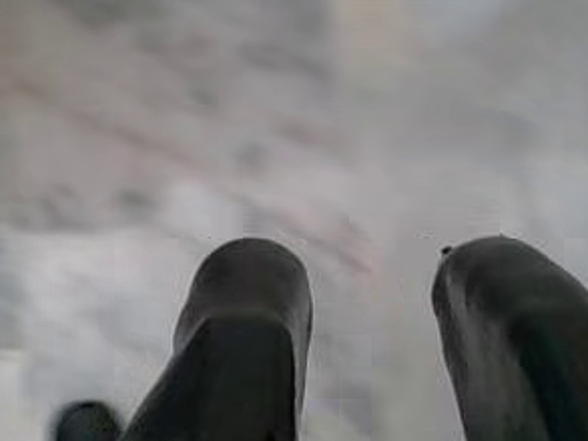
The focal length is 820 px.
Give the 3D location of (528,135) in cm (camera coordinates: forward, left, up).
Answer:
(64.7, -18.4, 6.7)

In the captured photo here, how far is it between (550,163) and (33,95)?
1.552ft

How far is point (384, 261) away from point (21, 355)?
325mm

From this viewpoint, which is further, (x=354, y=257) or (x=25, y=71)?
(x=25, y=71)

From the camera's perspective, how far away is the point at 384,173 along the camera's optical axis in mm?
657

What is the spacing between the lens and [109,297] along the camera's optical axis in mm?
687

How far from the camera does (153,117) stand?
0.722 meters

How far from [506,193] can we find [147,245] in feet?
0.976

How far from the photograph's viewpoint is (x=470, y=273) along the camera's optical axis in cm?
9.4

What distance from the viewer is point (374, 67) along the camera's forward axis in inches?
27.05

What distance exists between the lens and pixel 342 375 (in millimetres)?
639

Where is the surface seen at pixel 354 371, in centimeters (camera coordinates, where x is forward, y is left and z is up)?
(63.8, -4.6, -11.8)

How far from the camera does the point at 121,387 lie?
669mm

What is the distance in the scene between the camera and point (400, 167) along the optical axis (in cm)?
65.6

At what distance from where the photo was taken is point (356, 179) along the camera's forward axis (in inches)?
25.99

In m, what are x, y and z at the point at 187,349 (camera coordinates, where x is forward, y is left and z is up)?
(0.075, 0.010, -0.012)

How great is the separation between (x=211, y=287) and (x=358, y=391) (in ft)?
1.848

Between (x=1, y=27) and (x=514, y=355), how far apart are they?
0.805 metres

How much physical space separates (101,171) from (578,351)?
681 mm
